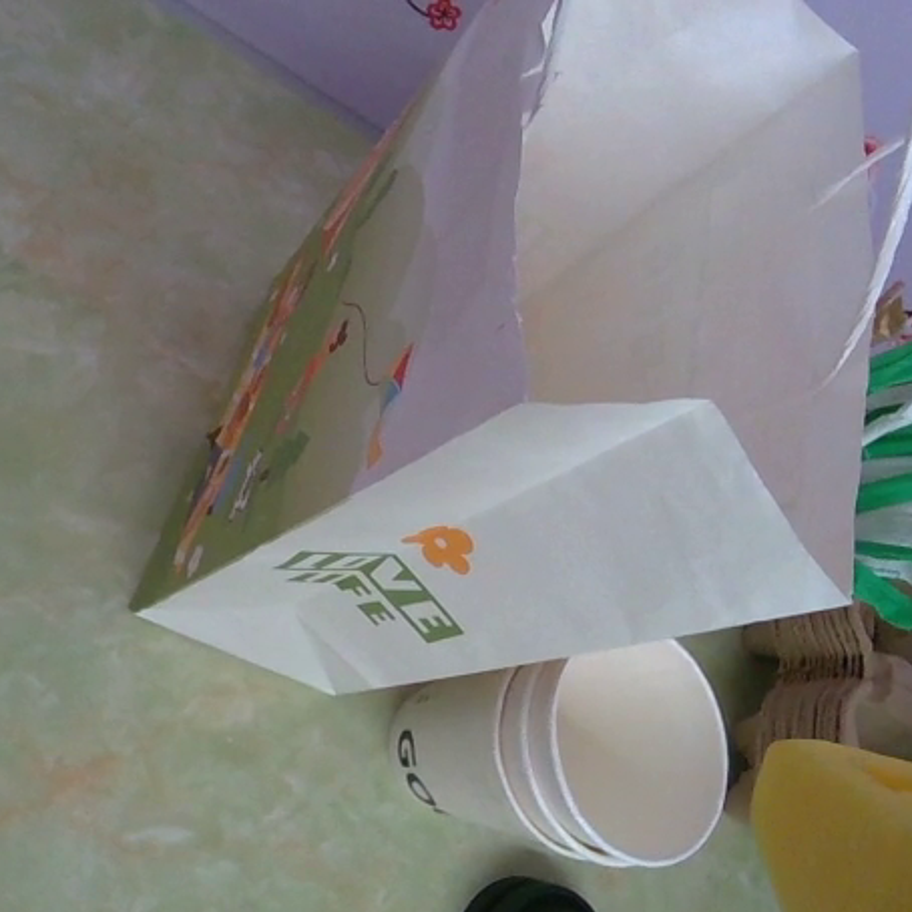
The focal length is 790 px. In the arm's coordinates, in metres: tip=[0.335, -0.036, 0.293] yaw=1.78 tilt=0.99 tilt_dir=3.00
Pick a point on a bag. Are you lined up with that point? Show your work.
Bag: at (543, 420)
Going straight down, the gripper lands at: (51, 777)
Gap right in the image ≈ 0.049 m
Gap up in the image ≈ 0.061 m
Image right, in the arm's axes = (cos(yaw), sin(yaw)) = (cos(1.78), sin(1.78)) = (-0.208, 0.978)
Image up, in the arm's axes = (-sin(yaw), cos(yaw)) = (-0.978, -0.208)
Move = gap right × image right + gap up × image up = 0.049 × (-0.208, 0.978) + 0.061 × (-0.978, -0.208) = (-0.070, 0.035) m
New position = tip + move = (0.335, -0.036) + (-0.070, 0.035) = (0.265, -0.001) m
Length of the move = √((-0.070)² + 0.035²) = 0.078 m
Lined up (within 0.02 m)? 0.078 ≥ 0.02, so no
